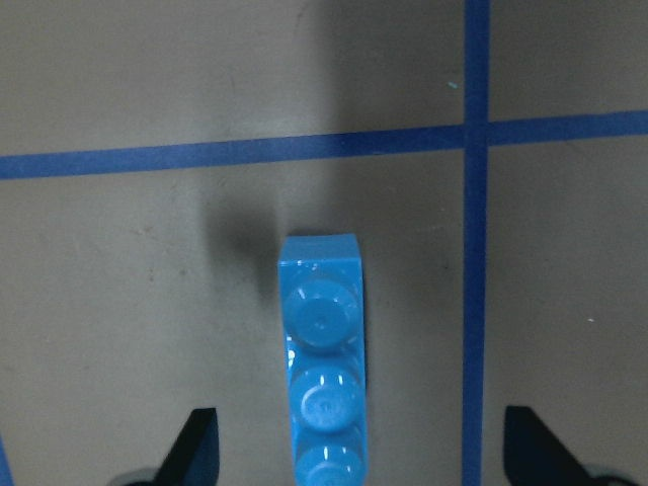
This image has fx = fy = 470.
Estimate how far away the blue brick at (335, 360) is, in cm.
18.1
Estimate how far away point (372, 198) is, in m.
0.188
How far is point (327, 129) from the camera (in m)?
0.181
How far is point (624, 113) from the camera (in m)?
0.181
